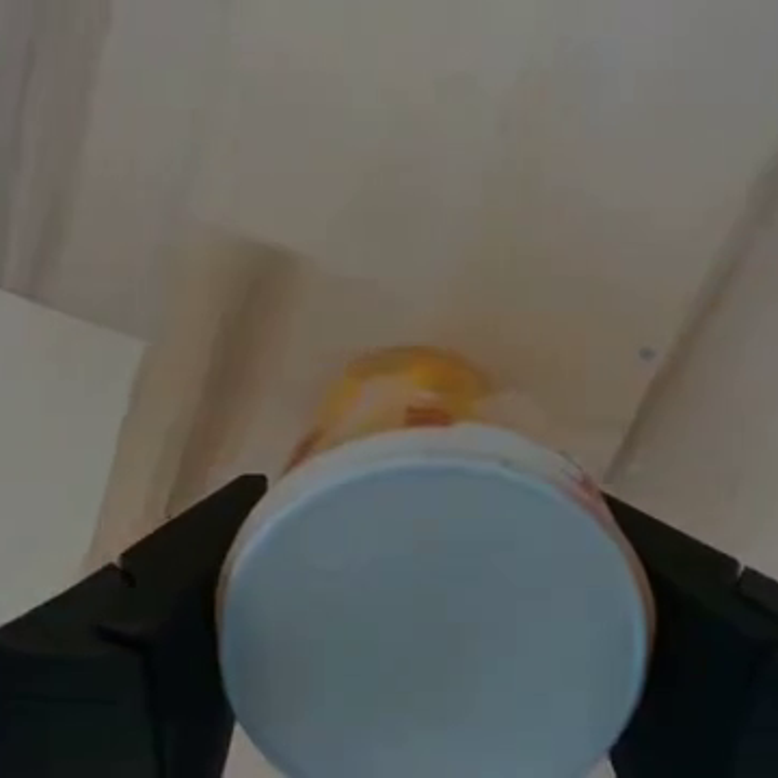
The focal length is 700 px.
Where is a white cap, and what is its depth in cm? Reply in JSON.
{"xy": [437, 604], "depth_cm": 7.0}
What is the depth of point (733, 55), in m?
0.115
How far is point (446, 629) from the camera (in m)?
0.070
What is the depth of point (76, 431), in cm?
14.0
